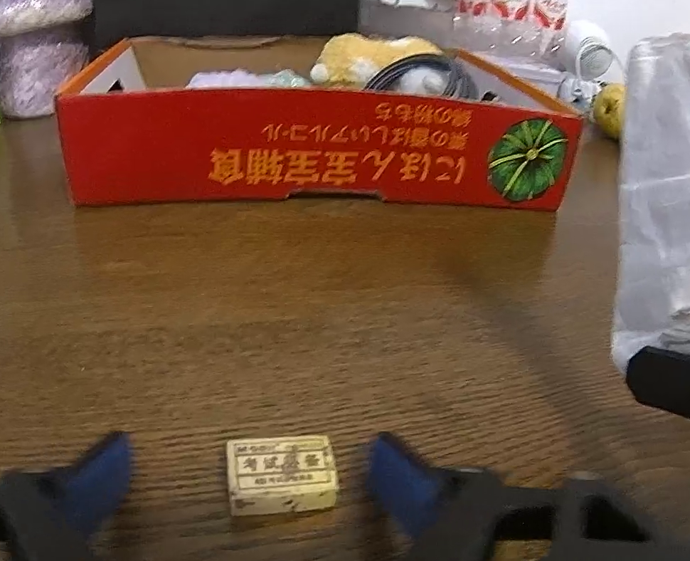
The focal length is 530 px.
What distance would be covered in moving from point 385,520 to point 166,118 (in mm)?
226

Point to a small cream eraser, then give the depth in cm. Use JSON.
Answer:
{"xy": [282, 475], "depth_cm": 14.3}

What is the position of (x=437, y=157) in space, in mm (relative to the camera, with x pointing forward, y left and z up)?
(311, -57, 73)

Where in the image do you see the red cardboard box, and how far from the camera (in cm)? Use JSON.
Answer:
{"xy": [313, 153], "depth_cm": 29.5}

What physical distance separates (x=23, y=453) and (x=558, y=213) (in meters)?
0.343

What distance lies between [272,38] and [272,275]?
308mm

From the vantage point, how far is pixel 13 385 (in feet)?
0.552

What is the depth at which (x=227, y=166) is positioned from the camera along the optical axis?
0.291 m

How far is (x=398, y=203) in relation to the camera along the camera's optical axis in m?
0.327

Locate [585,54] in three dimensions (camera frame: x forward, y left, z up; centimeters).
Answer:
(59.8, -32.3, 29.2)

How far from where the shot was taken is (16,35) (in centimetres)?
39.6

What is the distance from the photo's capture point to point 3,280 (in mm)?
221

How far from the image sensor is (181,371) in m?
0.188

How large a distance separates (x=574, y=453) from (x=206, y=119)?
9.36 inches

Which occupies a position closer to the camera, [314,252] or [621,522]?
[621,522]

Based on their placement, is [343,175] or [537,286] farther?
[343,175]

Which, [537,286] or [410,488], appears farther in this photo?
[537,286]

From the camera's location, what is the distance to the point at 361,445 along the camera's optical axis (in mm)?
170

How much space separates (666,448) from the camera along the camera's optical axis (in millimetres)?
181
